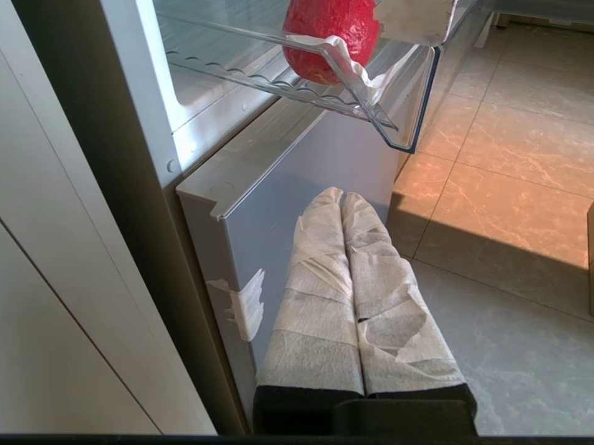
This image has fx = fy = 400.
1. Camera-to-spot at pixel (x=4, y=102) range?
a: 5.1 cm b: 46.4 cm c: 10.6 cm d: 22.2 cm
d: 22.2 cm
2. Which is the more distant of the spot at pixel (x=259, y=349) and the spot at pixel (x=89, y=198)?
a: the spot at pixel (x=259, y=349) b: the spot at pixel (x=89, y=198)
a: the spot at pixel (x=259, y=349)
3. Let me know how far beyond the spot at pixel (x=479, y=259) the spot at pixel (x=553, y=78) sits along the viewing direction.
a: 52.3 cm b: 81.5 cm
b: 81.5 cm
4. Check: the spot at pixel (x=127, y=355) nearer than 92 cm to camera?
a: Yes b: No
a: Yes
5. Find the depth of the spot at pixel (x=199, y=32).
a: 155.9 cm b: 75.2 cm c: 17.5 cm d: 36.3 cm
d: 36.3 cm
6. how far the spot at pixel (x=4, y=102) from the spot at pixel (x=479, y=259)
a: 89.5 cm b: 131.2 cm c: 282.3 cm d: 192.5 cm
b: 131.2 cm
